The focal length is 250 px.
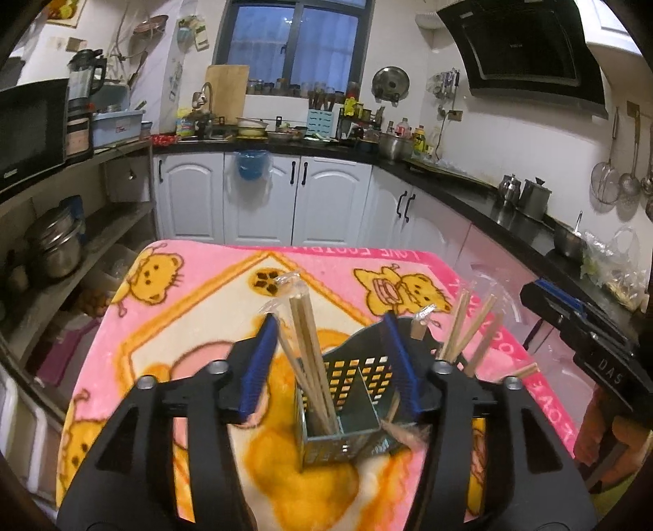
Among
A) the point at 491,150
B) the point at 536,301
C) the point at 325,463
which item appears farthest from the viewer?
the point at 491,150

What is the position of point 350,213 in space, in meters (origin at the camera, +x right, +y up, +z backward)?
(0.143, 0.278, -1.477)

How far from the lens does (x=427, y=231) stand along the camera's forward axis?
891 mm

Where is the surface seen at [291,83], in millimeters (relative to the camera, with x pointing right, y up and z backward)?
(-261, 1329, -1545)

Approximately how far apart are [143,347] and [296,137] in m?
1.47

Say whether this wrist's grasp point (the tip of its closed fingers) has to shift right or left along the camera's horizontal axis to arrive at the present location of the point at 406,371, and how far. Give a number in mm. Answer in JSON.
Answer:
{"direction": "right", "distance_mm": 27}

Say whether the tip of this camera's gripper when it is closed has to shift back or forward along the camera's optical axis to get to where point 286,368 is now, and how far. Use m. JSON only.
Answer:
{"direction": "forward", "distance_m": 0.194}

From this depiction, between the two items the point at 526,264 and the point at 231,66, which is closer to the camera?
the point at 526,264

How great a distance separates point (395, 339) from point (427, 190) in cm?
88.7

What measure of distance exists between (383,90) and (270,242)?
4.634 feet

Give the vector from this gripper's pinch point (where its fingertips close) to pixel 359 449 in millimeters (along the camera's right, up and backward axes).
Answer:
(33, -149, -61)

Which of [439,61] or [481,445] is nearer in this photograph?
[481,445]

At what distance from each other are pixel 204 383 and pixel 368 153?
5.075 feet

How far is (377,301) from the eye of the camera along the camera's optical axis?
485 mm

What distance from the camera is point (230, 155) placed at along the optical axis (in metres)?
1.17

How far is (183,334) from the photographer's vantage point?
0.33 meters

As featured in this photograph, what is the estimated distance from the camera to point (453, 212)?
739mm

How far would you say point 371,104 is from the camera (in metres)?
1.63

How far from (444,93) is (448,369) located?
196.2 centimetres

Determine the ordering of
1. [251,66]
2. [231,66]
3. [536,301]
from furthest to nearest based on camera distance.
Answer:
[251,66], [231,66], [536,301]

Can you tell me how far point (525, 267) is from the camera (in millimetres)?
465

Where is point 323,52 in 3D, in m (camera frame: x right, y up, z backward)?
(-0.026, 1.619, -1.464)

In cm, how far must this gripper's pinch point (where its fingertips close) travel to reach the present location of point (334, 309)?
32.2

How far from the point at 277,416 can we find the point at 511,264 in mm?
609

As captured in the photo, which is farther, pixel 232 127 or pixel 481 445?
pixel 232 127

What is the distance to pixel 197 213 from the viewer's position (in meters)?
1.30

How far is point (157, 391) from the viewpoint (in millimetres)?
62
